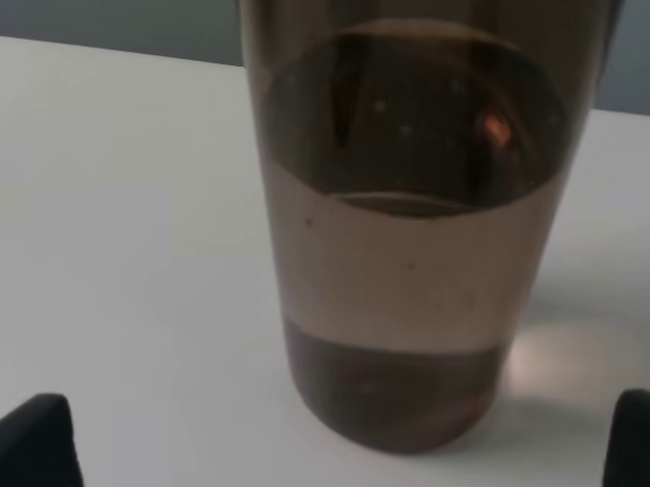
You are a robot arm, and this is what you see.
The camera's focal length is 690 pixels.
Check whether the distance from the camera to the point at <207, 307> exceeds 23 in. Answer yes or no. No.
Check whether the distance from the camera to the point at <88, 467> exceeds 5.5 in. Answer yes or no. Yes.
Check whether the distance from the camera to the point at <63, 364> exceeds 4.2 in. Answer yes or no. Yes.
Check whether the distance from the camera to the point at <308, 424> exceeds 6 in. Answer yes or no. Yes.
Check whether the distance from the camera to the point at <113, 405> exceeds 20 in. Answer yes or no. No.
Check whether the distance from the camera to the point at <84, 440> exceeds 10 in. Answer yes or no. No.
